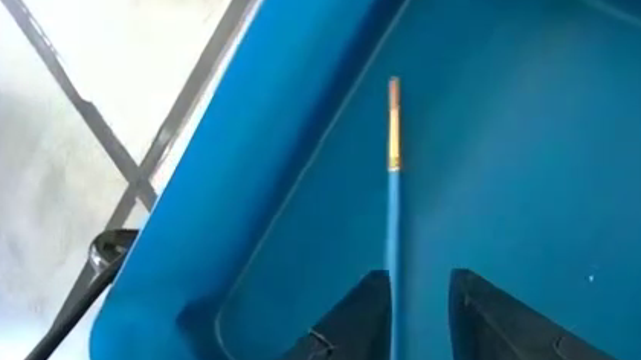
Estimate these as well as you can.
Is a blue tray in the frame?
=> Yes.
